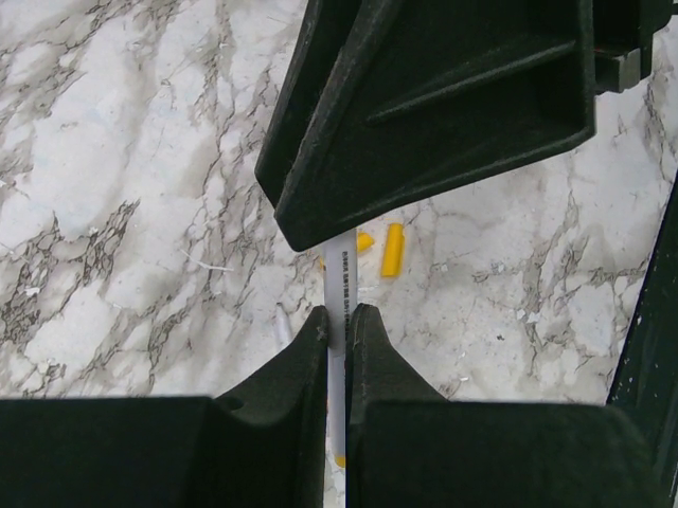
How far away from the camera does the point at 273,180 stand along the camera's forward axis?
0.138 meters

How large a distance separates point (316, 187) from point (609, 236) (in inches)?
13.39

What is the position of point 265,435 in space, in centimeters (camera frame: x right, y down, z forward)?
(-0.7, 1.8, 4.5)

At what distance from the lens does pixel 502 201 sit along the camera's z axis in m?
0.366

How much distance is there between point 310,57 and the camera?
125 mm

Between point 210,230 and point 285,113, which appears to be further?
point 210,230

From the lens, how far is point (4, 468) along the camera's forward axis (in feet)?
0.106

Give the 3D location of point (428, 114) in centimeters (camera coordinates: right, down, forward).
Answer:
(2.2, -3.4, 11.0)

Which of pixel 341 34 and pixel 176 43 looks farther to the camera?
pixel 176 43

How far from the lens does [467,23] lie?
0.335 feet

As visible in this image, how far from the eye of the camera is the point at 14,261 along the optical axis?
12.91 inches

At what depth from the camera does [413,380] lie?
0.279 feet

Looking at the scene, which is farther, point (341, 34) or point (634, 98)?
point (634, 98)

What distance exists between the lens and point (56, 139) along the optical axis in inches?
14.02

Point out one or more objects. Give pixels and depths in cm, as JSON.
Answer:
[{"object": "thin silver pen", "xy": [341, 270], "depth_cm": 13.5}]

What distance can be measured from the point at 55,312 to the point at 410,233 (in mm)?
255

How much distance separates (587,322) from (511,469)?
361mm

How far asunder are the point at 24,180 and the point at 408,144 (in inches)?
13.35
